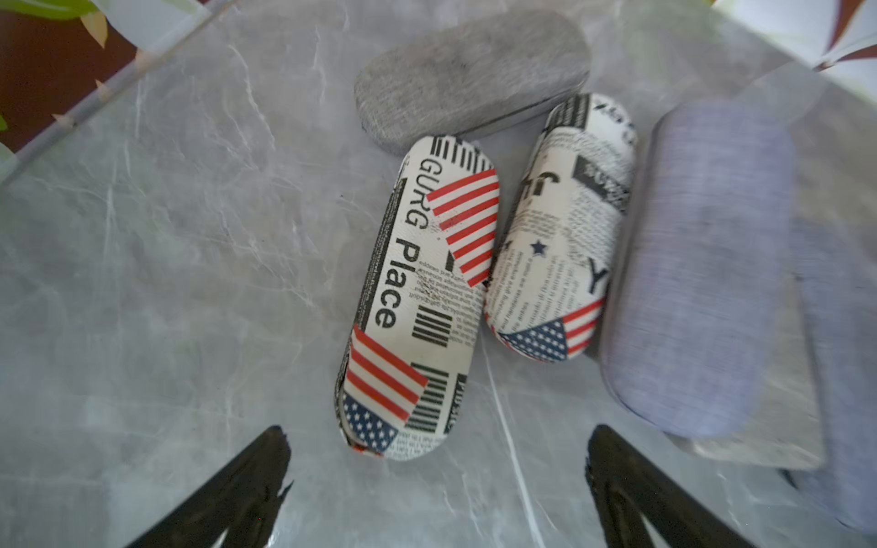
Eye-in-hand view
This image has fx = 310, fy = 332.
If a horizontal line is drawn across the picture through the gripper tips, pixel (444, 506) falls below it.
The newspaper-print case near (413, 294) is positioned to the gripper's left.
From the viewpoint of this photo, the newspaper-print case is 148 millimeters away.
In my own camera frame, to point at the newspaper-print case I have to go up.
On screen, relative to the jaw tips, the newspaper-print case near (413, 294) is higher.
